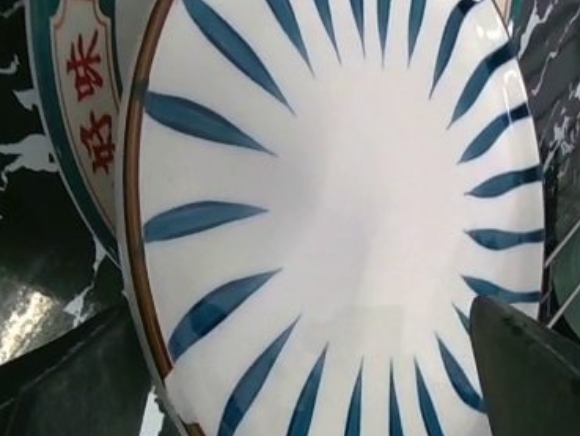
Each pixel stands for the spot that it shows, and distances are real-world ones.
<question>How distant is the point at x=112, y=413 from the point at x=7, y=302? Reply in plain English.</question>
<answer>The distance of the point at x=7, y=302 from the point at x=112, y=413 is about 71 mm.</answer>
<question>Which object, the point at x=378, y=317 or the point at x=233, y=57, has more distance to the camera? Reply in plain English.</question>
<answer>Of the point at x=378, y=317 and the point at x=233, y=57, the more distant from the viewpoint is the point at x=378, y=317.</answer>
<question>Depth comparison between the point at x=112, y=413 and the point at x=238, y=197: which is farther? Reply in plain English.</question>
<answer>Comparing the point at x=112, y=413 with the point at x=238, y=197, the object at greater depth is the point at x=238, y=197.</answer>
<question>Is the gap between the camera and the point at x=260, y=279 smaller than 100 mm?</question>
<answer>no</answer>
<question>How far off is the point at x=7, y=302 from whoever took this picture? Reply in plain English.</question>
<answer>The point at x=7, y=302 lies at roughly 167 mm from the camera.</answer>
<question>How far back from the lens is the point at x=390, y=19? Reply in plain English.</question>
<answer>The depth of the point at x=390, y=19 is 187 mm.</answer>
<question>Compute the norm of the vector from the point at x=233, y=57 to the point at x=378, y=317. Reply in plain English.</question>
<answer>The 3D distance between the point at x=233, y=57 and the point at x=378, y=317 comes to 98 mm.</answer>
